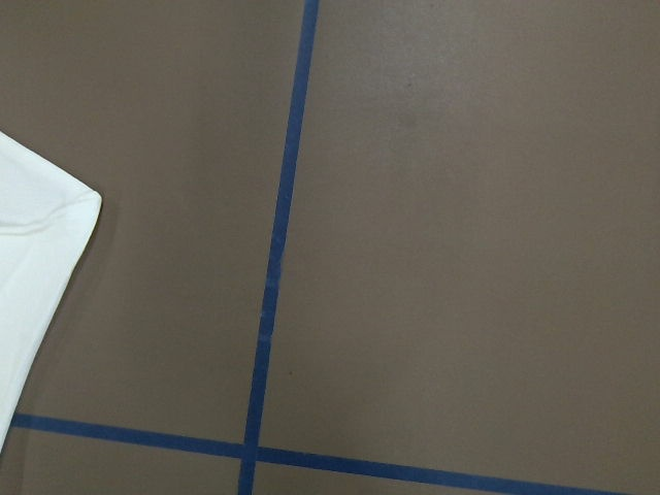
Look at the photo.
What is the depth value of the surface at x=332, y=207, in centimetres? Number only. 33
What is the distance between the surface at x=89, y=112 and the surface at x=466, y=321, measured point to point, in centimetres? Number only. 30
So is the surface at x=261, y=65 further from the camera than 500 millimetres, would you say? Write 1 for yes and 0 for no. 0
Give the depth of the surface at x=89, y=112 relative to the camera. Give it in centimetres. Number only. 34
